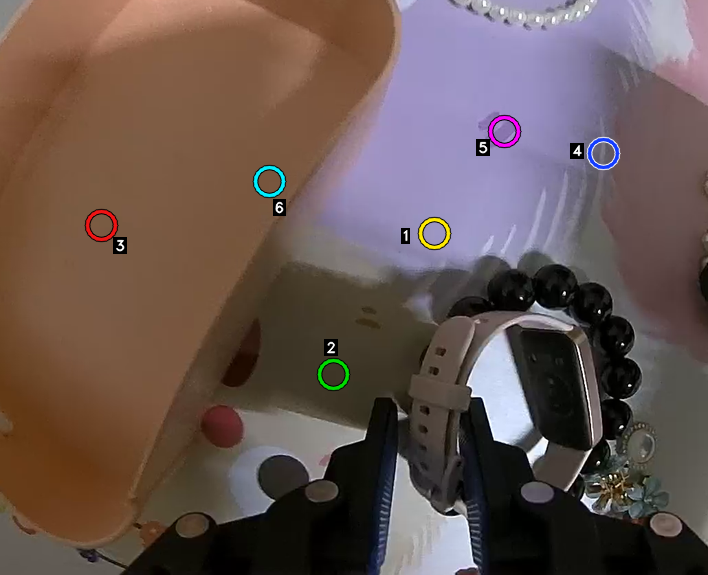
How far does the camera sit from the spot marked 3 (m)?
0.129 m

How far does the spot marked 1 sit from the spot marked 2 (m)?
0.055 m

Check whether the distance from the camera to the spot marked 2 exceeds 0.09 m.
yes

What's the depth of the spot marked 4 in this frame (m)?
0.134 m

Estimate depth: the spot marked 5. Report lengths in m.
0.134 m

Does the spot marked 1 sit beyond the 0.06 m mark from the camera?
yes

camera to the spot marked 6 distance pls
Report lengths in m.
0.128 m

